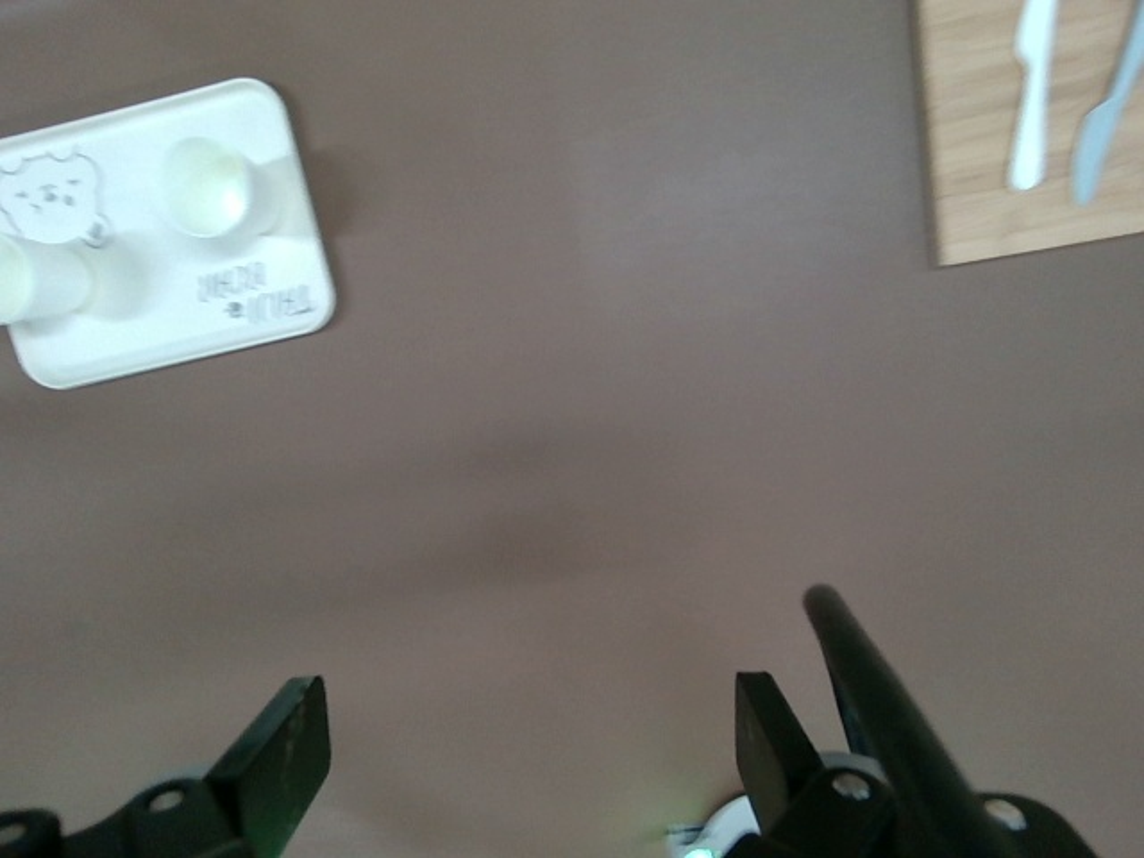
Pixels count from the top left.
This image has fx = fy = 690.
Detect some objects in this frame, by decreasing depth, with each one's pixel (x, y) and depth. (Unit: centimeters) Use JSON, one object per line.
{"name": "white tray", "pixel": [163, 295], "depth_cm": 62.9}
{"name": "white cup", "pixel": [208, 188], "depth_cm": 56.8}
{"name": "white cup", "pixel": [36, 279], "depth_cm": 55.2}
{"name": "light blue knife", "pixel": [1100, 124], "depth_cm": 54.5}
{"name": "wooden cutting board", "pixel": [971, 74], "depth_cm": 54.4}
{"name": "white knife", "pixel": [1037, 25], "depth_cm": 53.3}

